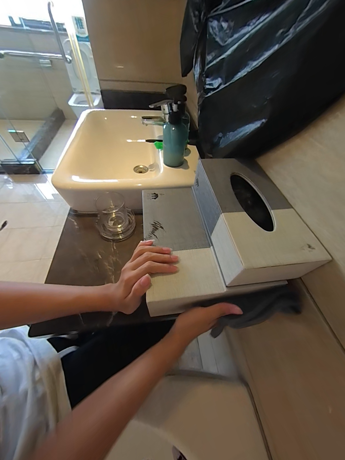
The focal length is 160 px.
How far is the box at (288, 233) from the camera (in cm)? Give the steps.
Edges: (235, 159), (278, 281)
Actual size: about 23.8 cm
Size in pixels = sqrt((278 - 235)^2 + (281 - 159)^2) = 129 px
Depth = focal length * actual size / size in pixels = 160 * 23.8 / 129 = 29.5 cm
